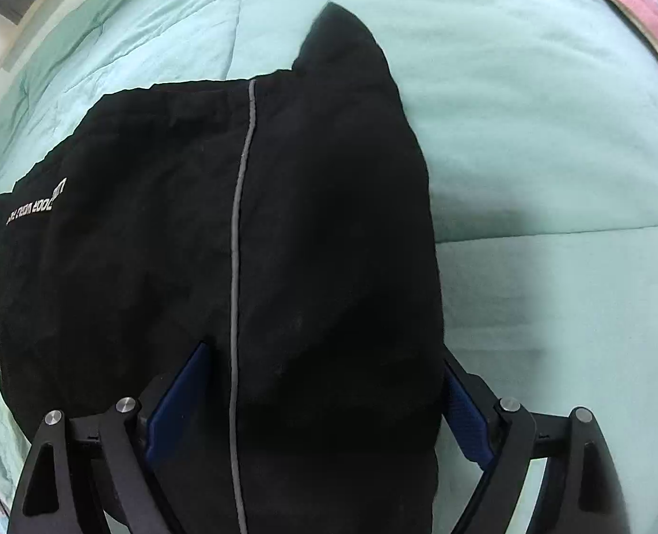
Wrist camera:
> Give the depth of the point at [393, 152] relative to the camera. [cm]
12.4 cm
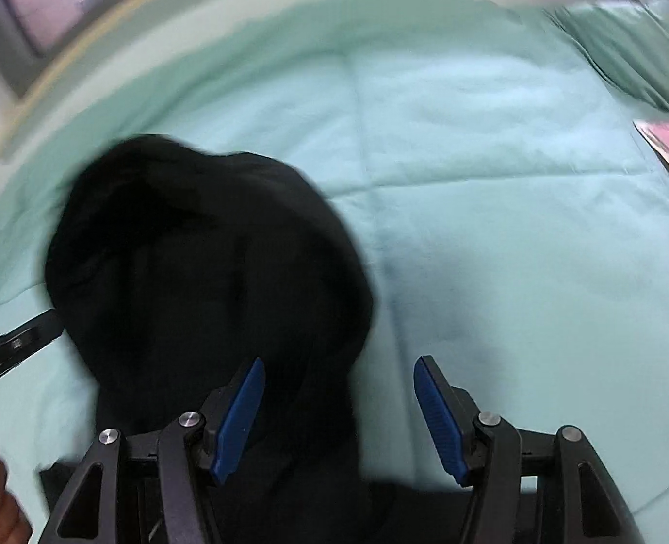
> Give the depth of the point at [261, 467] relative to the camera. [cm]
14.6 cm
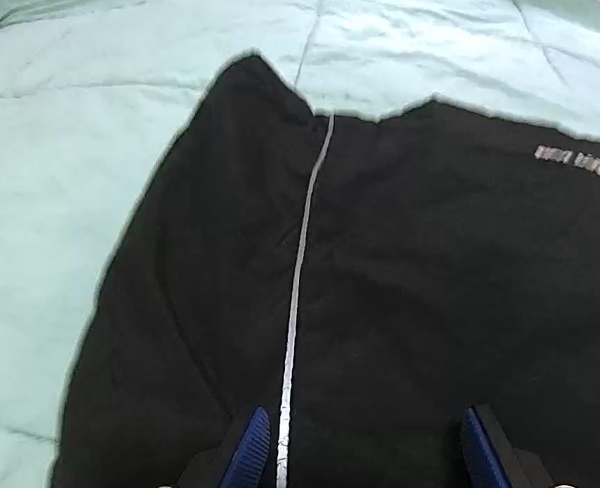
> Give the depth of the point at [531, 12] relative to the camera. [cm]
69.8 cm
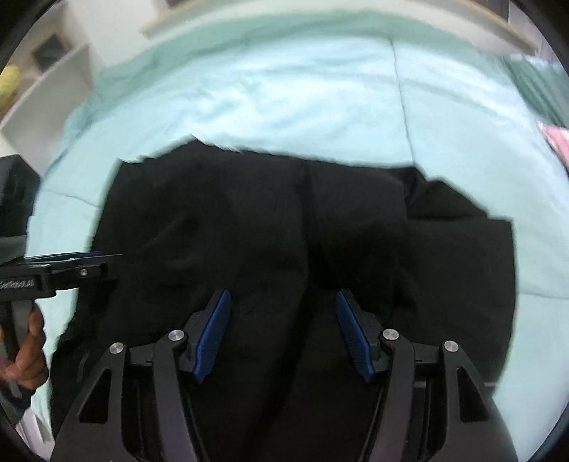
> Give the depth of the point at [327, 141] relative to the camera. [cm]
22.2 cm
